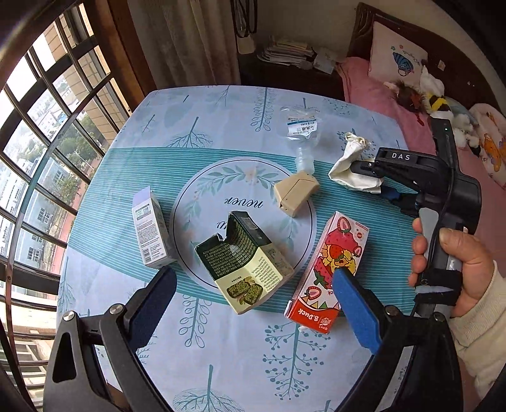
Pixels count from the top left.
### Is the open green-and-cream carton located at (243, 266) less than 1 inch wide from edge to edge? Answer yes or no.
No.

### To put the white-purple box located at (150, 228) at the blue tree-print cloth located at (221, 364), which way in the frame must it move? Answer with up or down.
Down.

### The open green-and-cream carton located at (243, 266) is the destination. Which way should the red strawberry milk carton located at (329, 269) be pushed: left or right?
Left.

